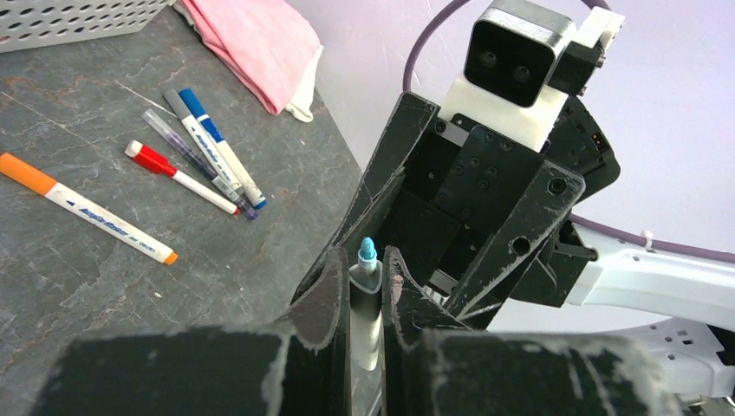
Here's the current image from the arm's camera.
[request] In the camera image, with column numbers increasing leftward, does the red-capped pen located at (144, 155) have a larger or smaller column number than the gripper?
A: larger
B: smaller
[reply] A
[request] Which edge of the image, left or right, is the gripper closer to than the red-capped pen located at (144, 155) is?
A: right
B: left
[reply] A
